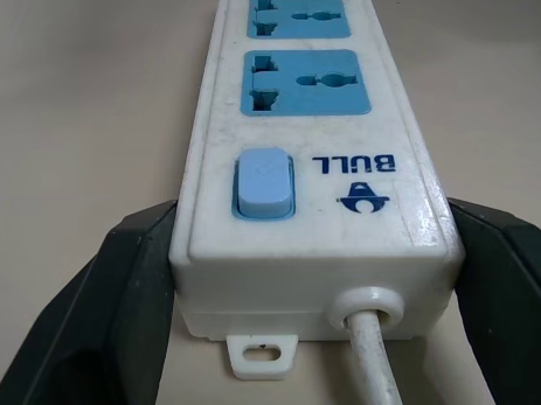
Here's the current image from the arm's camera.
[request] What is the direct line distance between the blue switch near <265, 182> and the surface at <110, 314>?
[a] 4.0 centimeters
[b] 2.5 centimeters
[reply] [a]
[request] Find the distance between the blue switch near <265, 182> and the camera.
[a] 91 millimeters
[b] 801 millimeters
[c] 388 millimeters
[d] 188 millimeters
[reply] [a]
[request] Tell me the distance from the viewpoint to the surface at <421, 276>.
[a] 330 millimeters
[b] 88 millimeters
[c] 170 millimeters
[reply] [b]
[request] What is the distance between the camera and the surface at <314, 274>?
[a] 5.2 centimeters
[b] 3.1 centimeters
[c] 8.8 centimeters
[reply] [c]
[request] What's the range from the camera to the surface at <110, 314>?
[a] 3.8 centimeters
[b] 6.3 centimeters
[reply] [b]
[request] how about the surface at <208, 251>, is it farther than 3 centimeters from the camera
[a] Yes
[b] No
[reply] [a]
